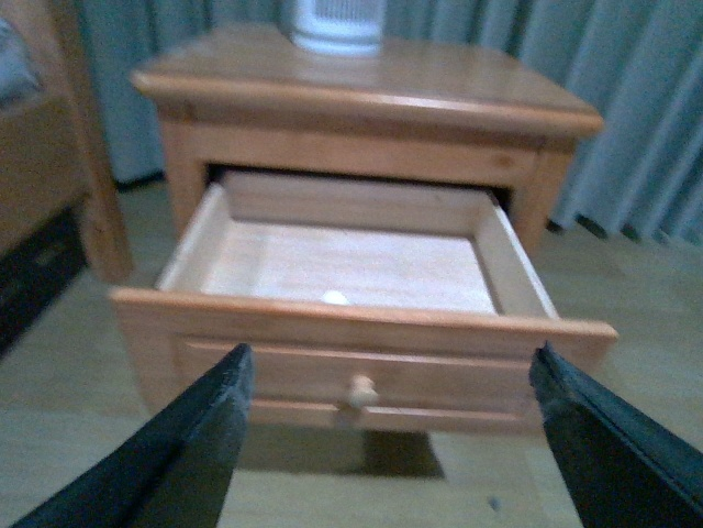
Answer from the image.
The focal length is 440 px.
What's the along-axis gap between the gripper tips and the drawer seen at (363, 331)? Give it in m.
0.156 metres along the approach axis.
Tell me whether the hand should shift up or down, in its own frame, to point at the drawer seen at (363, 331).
The gripper should go down.
